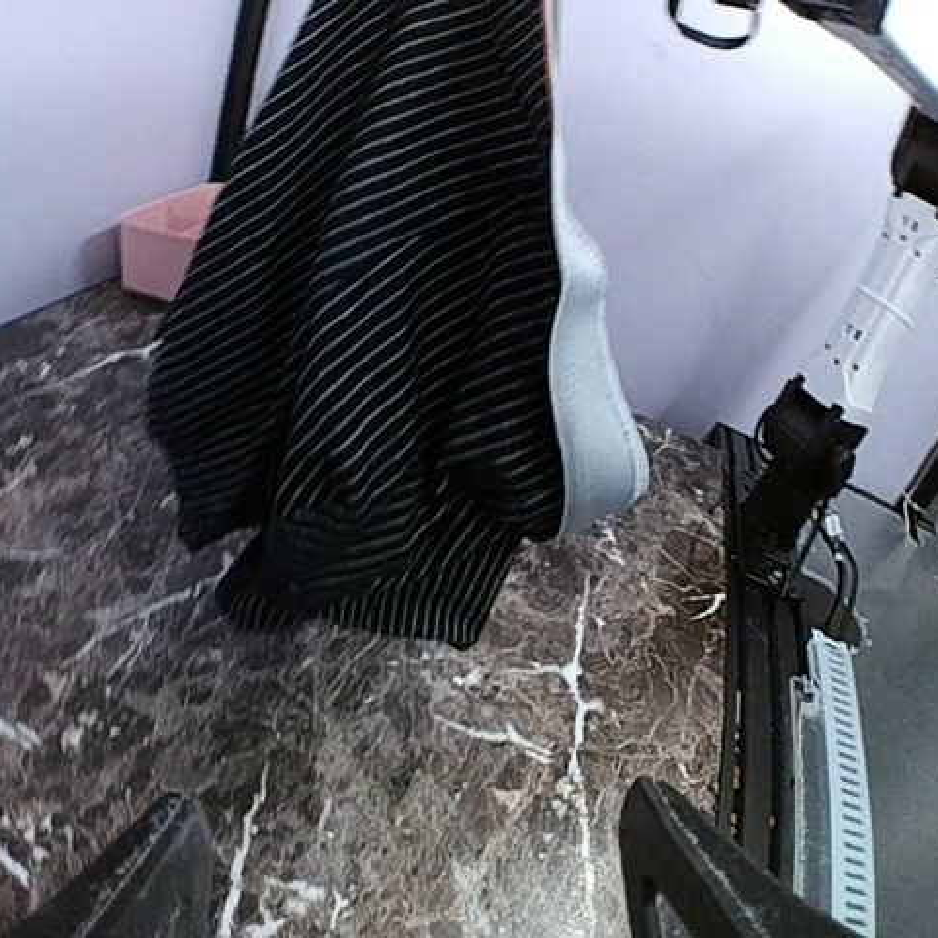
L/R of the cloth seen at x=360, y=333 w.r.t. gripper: left
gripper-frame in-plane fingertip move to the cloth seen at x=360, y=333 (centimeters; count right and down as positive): [-2, -4]
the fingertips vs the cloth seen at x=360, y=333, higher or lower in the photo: lower
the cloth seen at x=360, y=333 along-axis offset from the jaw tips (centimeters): 16
